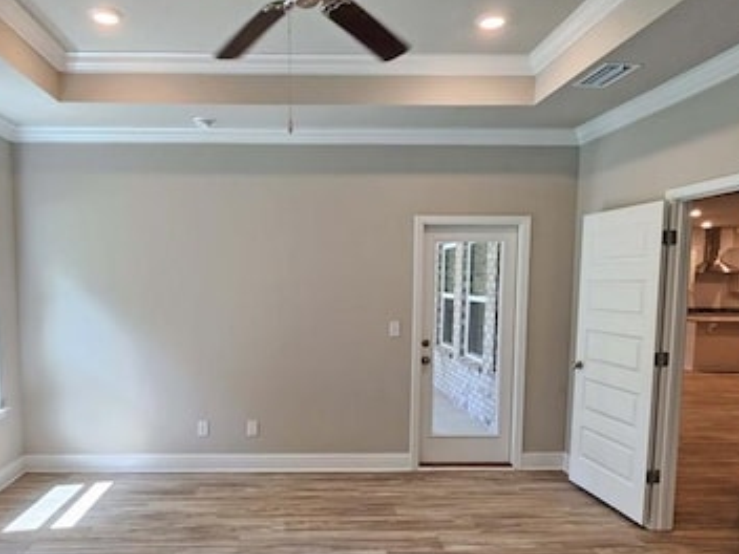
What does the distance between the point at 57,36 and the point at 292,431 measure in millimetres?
3211

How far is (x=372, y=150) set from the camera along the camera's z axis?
13.1 feet

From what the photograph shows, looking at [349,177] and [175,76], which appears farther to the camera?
[349,177]

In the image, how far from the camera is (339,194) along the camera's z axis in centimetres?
397

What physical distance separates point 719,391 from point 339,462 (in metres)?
5.88

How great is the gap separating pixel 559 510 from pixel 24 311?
13.8 feet

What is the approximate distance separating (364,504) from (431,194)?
7.84 feet

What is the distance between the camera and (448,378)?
4.36 meters

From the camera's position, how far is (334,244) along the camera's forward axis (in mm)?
3985

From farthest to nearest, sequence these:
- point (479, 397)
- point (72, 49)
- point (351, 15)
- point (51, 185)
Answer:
point (479, 397) > point (51, 185) > point (72, 49) > point (351, 15)

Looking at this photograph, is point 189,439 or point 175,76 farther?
point 189,439

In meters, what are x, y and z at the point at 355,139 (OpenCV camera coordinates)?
(-0.15, -1.08, 3.93)

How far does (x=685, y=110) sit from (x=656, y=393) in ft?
5.61

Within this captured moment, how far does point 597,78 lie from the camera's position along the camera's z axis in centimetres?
308

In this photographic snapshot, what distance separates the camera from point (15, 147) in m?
3.52

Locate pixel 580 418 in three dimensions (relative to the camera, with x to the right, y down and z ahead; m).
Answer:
(1.53, 1.07, 4.00)

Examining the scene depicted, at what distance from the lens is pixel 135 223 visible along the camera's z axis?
3.71m

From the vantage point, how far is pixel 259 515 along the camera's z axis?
10.5 feet

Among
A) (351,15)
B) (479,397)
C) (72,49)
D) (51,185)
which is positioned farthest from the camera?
(479,397)

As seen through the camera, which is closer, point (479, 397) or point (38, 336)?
point (38, 336)

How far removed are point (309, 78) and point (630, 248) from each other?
2.37 metres

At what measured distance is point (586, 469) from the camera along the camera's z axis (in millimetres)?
3898

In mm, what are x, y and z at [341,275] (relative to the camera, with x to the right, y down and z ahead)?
(-267, -6, 4009)
